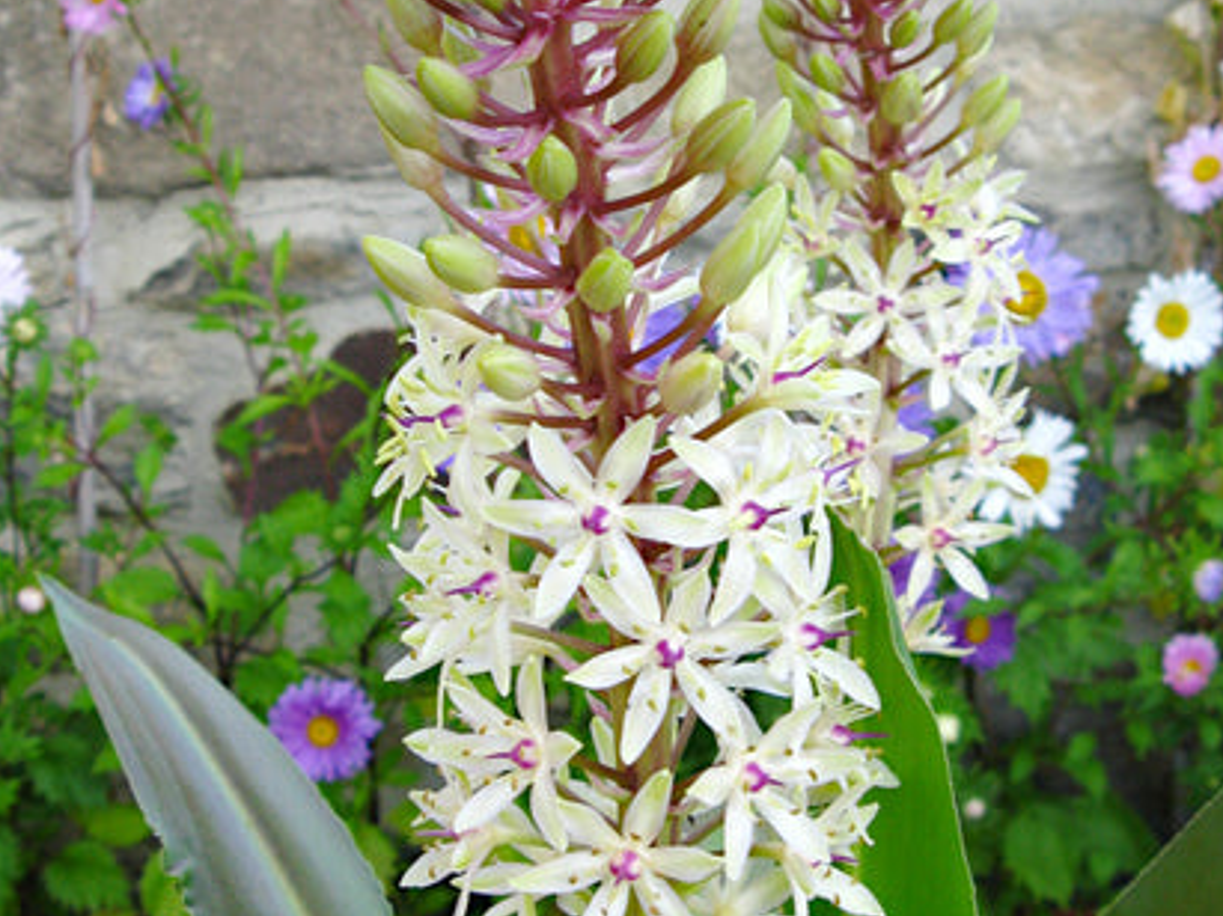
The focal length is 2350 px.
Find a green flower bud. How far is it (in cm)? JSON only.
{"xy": [745, 248], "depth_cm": 45.4}
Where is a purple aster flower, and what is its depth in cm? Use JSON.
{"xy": [1051, 298], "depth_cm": 86.5}
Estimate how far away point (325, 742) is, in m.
0.817
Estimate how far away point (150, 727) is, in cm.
55.7
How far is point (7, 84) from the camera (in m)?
0.953
